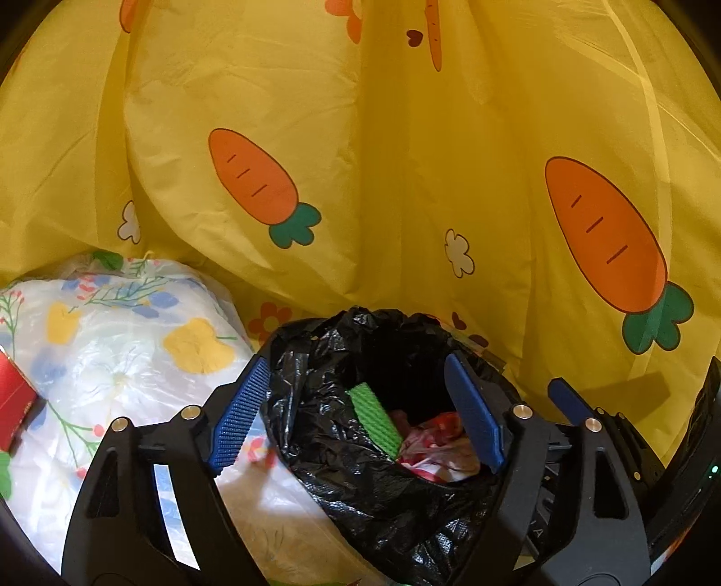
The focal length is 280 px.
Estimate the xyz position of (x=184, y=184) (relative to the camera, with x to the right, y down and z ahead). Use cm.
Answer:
(-21.2, -12.6, 27.1)

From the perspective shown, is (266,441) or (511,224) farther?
(511,224)

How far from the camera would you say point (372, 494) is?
0.494 ft

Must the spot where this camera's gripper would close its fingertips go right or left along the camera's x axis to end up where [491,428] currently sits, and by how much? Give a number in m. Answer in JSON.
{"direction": "right", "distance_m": 0.042}

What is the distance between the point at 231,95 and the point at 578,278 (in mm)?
372

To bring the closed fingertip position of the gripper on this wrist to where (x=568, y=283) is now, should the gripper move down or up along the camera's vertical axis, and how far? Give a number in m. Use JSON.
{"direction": "up", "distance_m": 0.038}

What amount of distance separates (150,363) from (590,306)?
39.1 centimetres

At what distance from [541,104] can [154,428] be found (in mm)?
299

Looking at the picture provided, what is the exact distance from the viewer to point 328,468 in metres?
0.168

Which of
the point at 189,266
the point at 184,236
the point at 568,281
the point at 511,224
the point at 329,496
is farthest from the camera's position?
the point at 189,266

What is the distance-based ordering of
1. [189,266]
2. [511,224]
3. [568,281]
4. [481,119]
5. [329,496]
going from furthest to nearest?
[189,266] → [511,224] → [481,119] → [568,281] → [329,496]

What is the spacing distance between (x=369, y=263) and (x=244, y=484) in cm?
30.4

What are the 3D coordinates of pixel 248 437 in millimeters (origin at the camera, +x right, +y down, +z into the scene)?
(-91, 127, 194)

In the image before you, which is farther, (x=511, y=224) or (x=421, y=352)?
(x=421, y=352)

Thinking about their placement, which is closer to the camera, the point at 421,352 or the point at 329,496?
the point at 329,496

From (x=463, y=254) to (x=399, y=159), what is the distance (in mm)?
153

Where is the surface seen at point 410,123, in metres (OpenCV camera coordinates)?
(0.072, -0.221, 0.318)

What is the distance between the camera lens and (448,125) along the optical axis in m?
0.263

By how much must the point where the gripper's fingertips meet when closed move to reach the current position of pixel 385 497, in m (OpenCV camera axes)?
(0.020, 0.111, 0.018)

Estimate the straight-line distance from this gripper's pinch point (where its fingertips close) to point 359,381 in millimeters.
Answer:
151

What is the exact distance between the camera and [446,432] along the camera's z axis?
0.781ft

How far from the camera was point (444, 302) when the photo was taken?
42.5cm

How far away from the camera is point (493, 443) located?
2.58 inches

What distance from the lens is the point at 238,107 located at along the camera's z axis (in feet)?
0.736

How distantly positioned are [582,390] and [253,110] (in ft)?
1.439

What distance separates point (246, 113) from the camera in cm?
22.9

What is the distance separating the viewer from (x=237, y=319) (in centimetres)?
38.2
